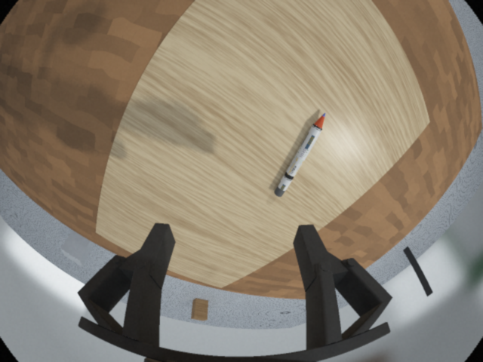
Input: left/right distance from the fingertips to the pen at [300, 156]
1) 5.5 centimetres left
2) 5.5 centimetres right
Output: 2
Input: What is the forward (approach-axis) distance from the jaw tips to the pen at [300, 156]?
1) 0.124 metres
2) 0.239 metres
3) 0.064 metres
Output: 3
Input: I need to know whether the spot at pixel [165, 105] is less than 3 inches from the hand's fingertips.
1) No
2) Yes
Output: 1
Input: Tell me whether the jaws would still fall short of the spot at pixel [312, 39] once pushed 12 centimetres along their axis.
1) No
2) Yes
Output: 1
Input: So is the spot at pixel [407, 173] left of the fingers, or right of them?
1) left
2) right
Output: 2
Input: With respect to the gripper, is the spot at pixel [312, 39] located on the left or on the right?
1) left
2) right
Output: 2
